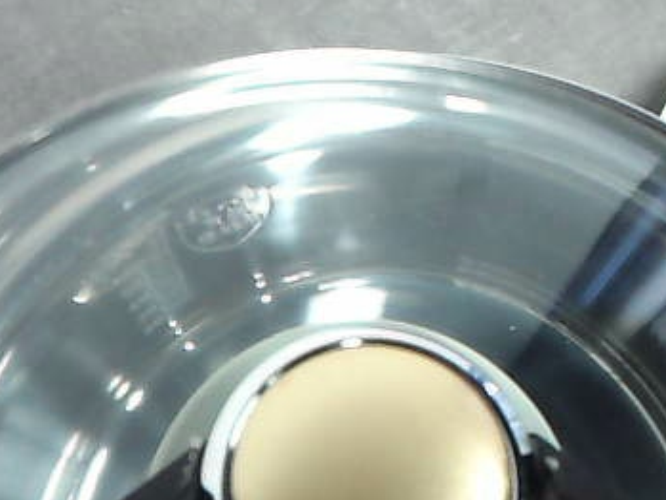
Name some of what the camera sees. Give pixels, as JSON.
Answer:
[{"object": "glass lid", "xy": [128, 329]}]

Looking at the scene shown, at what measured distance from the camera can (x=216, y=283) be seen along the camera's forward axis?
19.0 cm

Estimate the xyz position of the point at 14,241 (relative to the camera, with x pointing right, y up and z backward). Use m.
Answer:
(-0.062, 0.002, -0.173)

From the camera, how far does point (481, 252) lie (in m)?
0.191

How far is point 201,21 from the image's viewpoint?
412mm

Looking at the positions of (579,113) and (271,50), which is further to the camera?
(271,50)

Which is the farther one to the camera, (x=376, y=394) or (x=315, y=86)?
(x=315, y=86)

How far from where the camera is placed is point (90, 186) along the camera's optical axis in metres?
0.179

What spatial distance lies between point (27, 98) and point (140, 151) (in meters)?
0.238

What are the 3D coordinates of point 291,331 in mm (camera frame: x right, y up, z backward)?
(-7, -14, -152)

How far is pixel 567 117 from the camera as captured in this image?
18.4 cm

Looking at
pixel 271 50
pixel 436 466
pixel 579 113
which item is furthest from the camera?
pixel 271 50

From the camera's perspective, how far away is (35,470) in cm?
17.5

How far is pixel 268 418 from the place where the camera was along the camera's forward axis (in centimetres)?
10.7

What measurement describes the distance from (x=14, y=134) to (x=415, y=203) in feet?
0.832

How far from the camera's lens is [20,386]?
0.174 m

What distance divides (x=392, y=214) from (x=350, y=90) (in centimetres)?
2.8

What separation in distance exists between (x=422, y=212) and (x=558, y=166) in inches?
1.20
